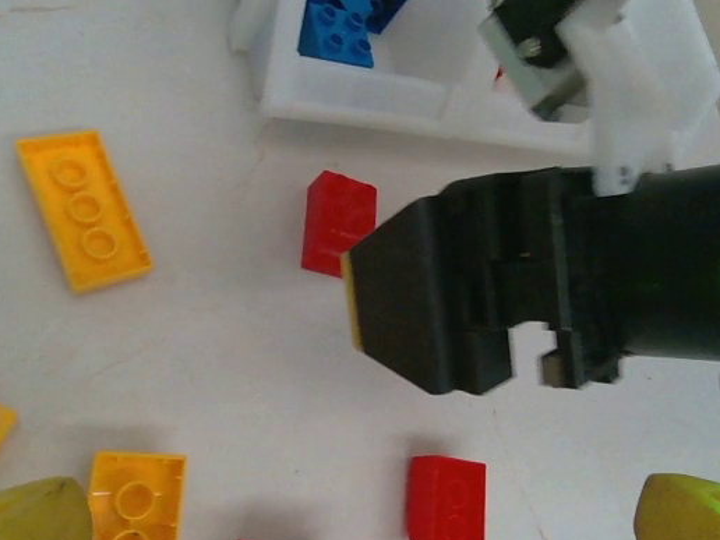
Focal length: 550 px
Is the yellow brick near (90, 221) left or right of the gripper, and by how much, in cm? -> left: 10.7cm
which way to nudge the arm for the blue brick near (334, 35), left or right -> left
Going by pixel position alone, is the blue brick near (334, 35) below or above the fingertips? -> above
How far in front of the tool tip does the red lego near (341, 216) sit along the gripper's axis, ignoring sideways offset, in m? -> 0.192m
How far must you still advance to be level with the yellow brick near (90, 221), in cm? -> 13.9cm
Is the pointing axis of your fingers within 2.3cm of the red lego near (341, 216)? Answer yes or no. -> yes
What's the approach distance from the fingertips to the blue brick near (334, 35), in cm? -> 23.1cm
